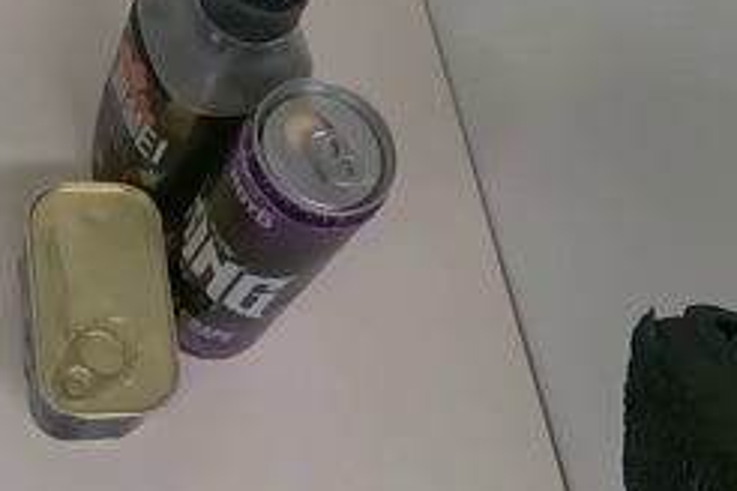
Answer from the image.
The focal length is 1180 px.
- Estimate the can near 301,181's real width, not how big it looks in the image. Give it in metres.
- 0.051 m
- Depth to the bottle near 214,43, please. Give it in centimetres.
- 43.2 cm
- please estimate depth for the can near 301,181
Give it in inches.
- 16.1 in
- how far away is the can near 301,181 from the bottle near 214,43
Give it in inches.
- 2.6 in
